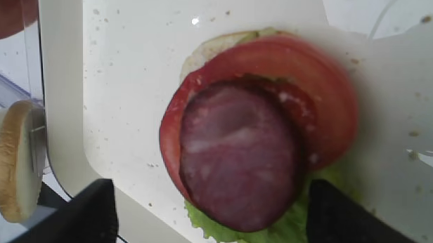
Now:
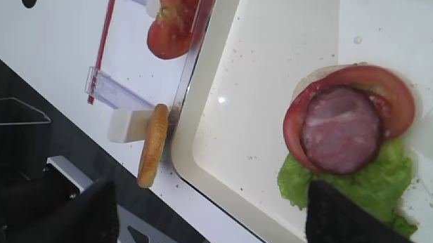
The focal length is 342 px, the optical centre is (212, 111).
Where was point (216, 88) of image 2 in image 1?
[89, 69]
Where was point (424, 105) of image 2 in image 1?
[377, 97]
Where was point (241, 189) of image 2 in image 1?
[150, 204]
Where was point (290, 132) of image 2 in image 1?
[171, 155]
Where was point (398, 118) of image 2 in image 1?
[329, 133]
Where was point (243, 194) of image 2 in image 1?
[154, 211]
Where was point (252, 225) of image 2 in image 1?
out of view
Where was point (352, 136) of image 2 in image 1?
[254, 170]
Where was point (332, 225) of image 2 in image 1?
on the gripper
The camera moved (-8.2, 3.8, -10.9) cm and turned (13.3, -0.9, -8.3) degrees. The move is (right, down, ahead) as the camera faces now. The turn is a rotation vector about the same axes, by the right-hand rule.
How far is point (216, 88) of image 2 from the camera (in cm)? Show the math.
In image 1: (89, 69)
Lens distortion: small
Without the rotation = (89, 69) rotated by (-13.3, 0.9, 8.3) degrees = (97, 132)
Parallax in x = 97 - 216 = -119 px
Pixels from centre = 97 - 212 = -115 px
Depth = (focal length * move right - pixels from centre * move ahead) / parallax = (342 * (-8.2) - (-115) * (-10.9)) / (-119) = (-2804.4 - 1253.5) / (-119) = -4057.9 / (-119) = 34.1 cm
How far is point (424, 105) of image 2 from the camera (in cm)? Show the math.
In image 1: (377, 97)
Lens distortion: small
Without the rotation = (377, 97) rotated by (-13.3, 0.9, 8.3) degrees = (383, 203)
Parallax in y = 203 - 105 = 98 px
Pixels from centre = 203 - 111 = 92 px
Depth = (focal length * move down - pixels from centre * move ahead) / parallax = (342 * 3.8 - 92 * (-10.9)) / 98 = (1299.6 - (-1002.8)) / 98 = 2302.4 / 98 = 23.5 cm
